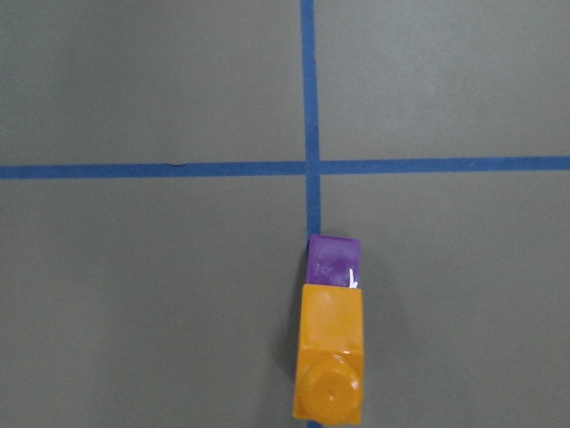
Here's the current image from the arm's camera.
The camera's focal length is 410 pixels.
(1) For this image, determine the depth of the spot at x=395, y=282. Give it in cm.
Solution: Its depth is about 28.2 cm.
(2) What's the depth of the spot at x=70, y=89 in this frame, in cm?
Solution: That's 31.3 cm.
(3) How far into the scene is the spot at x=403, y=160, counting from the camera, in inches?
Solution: I'd estimate 11.6 in.
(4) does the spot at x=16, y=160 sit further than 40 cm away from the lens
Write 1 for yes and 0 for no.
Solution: 0
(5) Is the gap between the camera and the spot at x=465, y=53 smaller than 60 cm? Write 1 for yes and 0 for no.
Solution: 1
